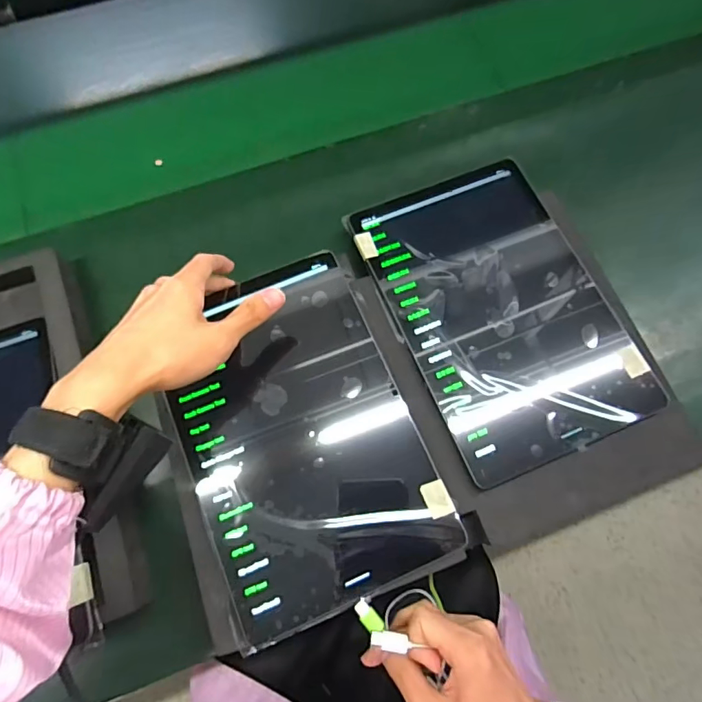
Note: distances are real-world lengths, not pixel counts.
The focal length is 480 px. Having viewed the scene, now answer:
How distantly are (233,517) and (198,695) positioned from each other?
0.316 m

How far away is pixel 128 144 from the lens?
48.5 cm

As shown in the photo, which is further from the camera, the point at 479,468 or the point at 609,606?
the point at 609,606

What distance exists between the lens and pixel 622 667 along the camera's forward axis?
3.209ft

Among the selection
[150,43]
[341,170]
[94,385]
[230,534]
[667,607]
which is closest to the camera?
[94,385]

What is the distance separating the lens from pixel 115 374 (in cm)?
27.0

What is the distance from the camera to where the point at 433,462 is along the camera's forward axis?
0.361 meters

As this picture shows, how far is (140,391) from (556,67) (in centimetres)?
51.0

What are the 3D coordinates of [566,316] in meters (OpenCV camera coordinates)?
(0.174, -0.027, 0.389)

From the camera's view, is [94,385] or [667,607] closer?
[94,385]

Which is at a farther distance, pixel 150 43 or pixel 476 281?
pixel 150 43

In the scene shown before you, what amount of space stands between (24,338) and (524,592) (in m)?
1.048

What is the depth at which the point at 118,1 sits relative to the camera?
572mm

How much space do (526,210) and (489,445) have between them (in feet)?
0.694

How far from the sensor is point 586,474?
36.0cm

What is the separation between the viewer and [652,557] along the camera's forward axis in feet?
3.434

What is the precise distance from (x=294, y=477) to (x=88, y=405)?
0.152m

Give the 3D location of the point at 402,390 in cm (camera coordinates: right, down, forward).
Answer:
(4.0, 3.1, 37.6)

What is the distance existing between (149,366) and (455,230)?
0.275 meters

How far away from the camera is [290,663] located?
50.8 cm

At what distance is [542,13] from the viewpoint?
0.516m

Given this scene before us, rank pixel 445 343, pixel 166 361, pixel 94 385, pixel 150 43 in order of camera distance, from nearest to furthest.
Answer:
pixel 94 385, pixel 166 361, pixel 445 343, pixel 150 43

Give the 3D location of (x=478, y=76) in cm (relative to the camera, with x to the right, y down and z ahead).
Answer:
(13.2, -28.4, 49.8)
